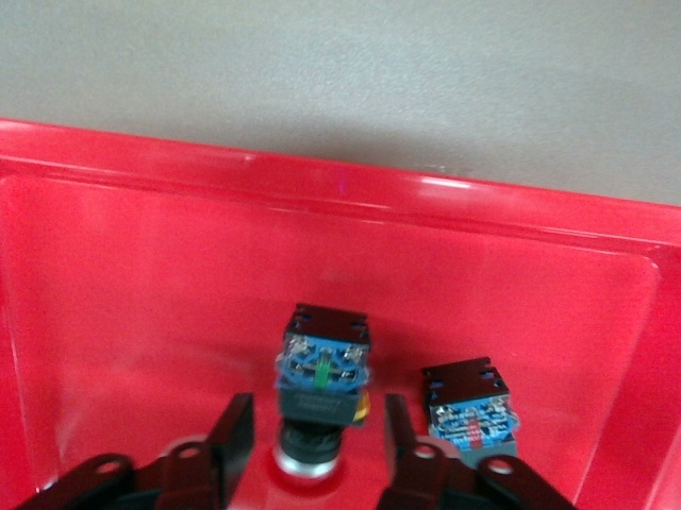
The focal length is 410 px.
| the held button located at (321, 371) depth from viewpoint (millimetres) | 168 |
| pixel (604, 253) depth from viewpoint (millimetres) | 178 |
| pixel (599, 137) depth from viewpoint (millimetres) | 165 |
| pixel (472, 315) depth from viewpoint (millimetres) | 190 |
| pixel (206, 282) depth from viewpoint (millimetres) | 189 |
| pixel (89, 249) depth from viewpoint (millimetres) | 186 |
